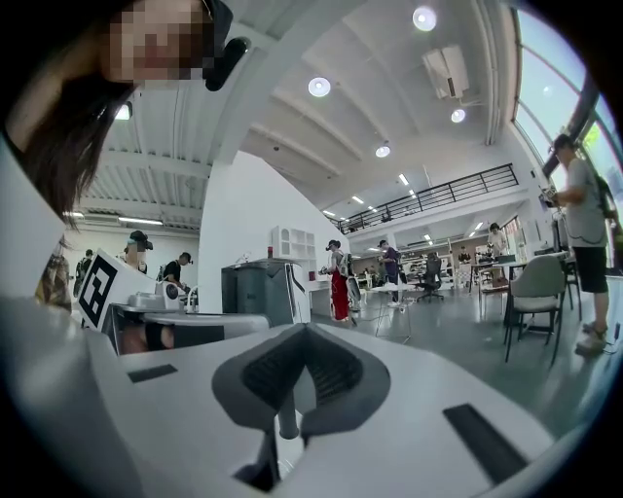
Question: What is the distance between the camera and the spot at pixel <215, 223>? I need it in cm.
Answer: Roughly 147.4cm

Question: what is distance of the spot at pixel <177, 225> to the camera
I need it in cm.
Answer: Roughly 328.7cm

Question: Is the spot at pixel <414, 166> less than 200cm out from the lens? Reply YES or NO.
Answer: NO

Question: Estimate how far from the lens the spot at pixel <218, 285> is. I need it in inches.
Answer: Roughly 54.7in

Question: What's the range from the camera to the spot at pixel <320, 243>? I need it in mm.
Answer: Roughly 3525mm

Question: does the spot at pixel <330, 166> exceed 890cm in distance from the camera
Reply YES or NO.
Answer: NO

